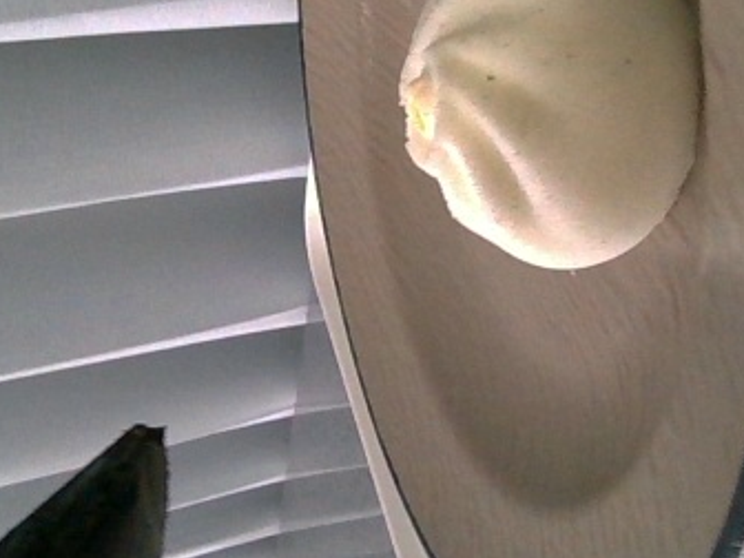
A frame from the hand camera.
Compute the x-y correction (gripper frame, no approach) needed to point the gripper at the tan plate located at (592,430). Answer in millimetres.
To line the gripper up with the tan plate located at (592,430) in its own frame, it should move 35 millimetres right and 45 millimetres down.
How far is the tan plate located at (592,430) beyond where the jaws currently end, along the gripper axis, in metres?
0.055 metres ahead.
